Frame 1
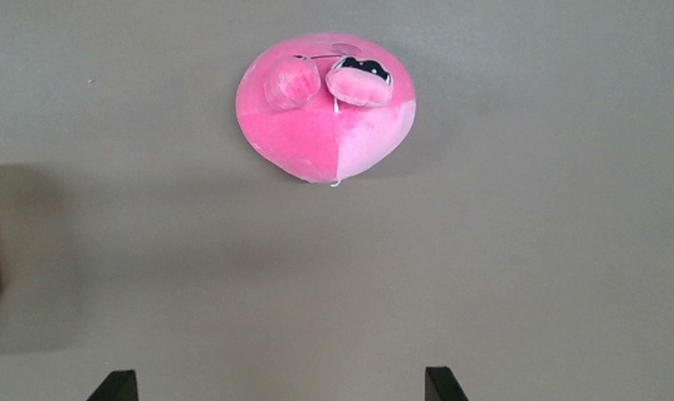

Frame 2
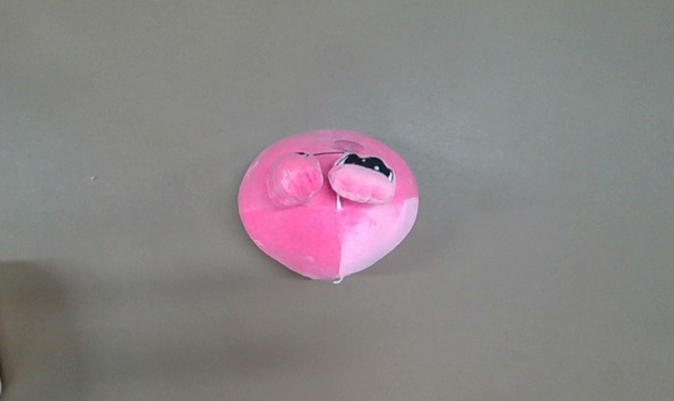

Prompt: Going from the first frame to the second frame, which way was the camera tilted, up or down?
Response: Up.

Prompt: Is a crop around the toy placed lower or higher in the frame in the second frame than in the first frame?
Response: Lower.

